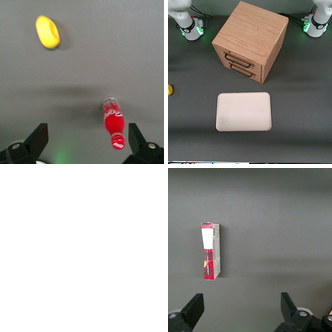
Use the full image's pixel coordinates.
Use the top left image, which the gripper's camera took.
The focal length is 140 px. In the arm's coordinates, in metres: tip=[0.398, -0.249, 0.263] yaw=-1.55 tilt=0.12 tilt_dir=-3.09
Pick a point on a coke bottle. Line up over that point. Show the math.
Coke bottle: at (114, 122)
Where the gripper would land: (91, 74)
Gap right in the picture ≈ 0.052 m
Gap up in the picture ≈ -0.085 m
Picture right, in the arm's axes = (cos(yaw), sin(yaw)) = (cos(-1.55), sin(-1.55)) = (0.021, -1.000)
Picture up, in the arm's axes = (-sin(yaw), cos(yaw)) = (1.000, 0.021)
Move = gap right × picture right + gap up × picture up = 0.052 × (0.021, -1.000) + (-0.085) × (1.000, 0.021) = (-0.084, -0.054) m
Goal = tip + move = (0.398, -0.249) + (-0.084, -0.054) = (0.314, -0.303) m
Length of the move = √((-0.084)² + (-0.054)²) = 0.100 m
Lined up before the move (within 0.02 m)? 0.100 ≥ 0.02, so no
